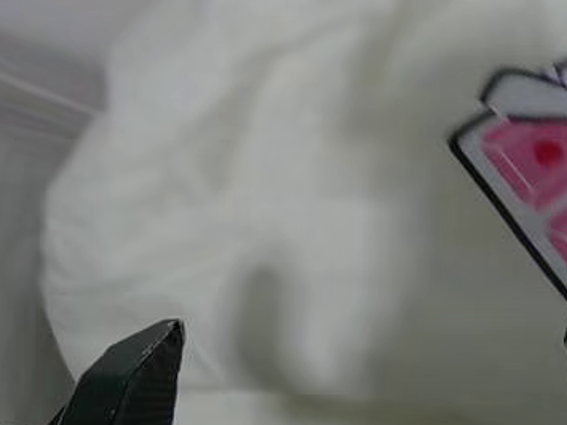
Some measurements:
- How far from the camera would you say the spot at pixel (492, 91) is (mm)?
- about 177 mm
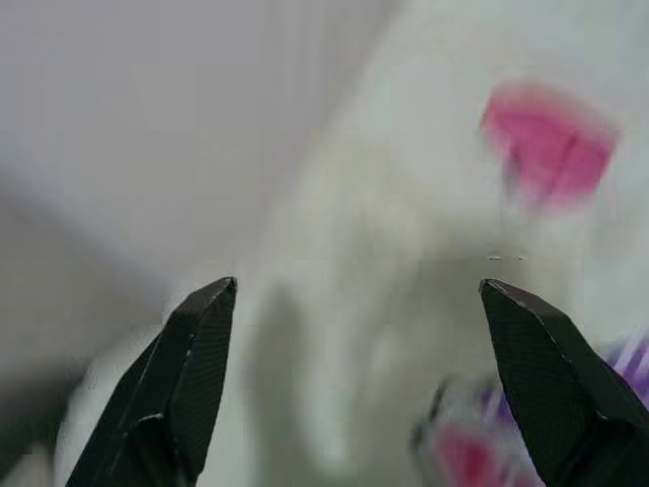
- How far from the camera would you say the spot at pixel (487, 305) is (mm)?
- about 115 mm
